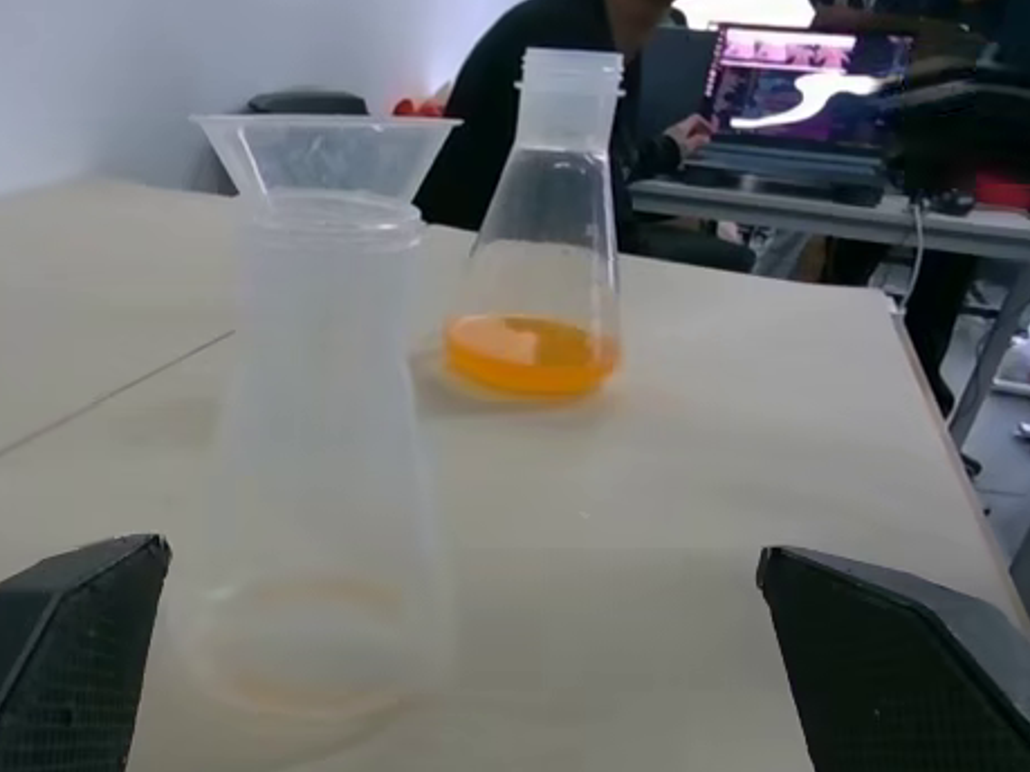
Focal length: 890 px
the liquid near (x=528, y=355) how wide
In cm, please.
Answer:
approx. 3.6 cm
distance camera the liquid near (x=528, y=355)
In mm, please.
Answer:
approx. 432 mm
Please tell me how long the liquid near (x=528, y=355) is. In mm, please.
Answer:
approx. 88 mm
